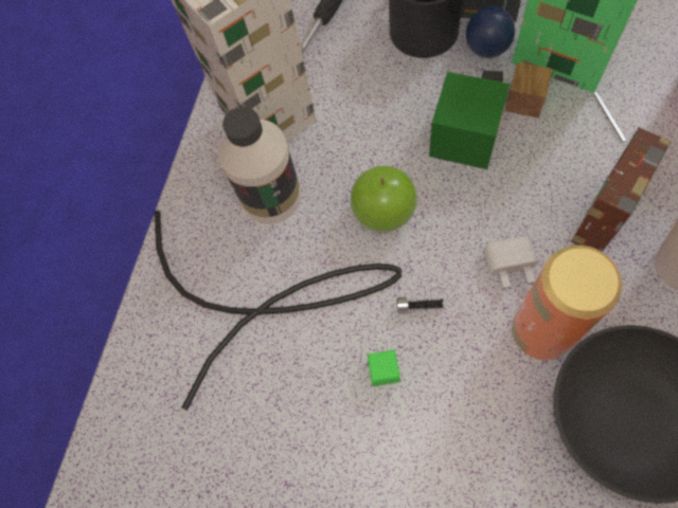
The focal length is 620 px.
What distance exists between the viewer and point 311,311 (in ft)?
1.85

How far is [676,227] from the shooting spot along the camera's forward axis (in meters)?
0.49

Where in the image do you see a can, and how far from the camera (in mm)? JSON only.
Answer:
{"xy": [566, 302], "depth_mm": 409}

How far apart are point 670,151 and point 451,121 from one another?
22.2 centimetres

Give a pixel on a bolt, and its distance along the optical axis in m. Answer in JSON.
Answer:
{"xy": [417, 305], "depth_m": 0.545}

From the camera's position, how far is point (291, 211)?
1.960 ft

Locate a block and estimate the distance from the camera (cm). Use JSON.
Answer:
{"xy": [467, 120], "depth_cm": 55.7}

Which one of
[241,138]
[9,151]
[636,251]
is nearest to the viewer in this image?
[241,138]

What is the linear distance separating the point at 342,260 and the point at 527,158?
209 millimetres

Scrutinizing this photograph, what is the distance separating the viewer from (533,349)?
50.7 cm

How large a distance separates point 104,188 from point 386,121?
1286 millimetres

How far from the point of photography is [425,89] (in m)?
0.65

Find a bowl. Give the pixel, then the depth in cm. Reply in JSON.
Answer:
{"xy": [644, 414], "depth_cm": 50.0}

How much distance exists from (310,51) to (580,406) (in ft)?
1.49

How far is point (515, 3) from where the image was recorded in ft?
2.11

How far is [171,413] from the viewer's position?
54.1 cm

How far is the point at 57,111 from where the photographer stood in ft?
6.01

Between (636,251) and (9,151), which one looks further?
(9,151)

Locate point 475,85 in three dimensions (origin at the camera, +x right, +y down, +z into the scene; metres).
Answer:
(0.127, -0.157, 0.571)

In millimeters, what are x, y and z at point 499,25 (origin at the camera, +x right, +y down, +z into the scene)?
(159, -227, 610)

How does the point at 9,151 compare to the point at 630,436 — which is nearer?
the point at 630,436
